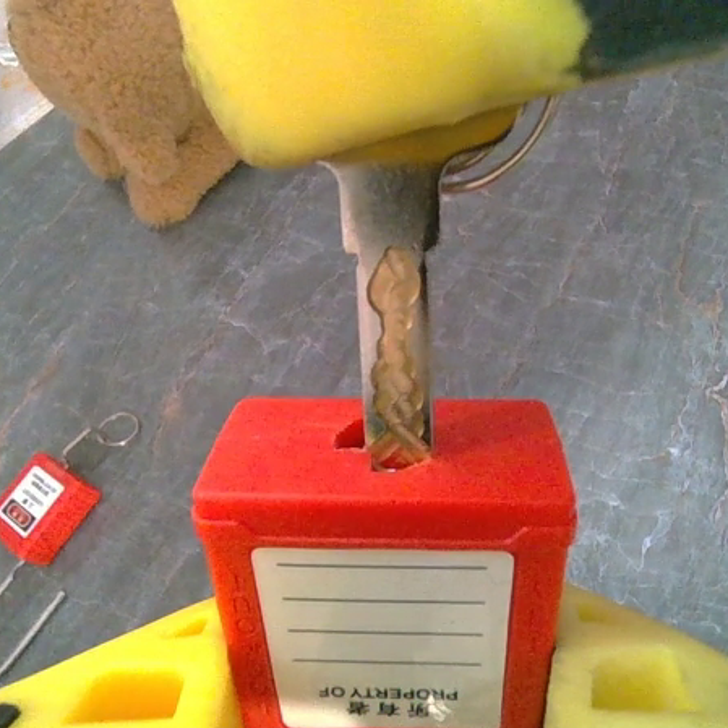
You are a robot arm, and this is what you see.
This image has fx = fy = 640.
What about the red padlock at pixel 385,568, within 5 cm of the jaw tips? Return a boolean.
True
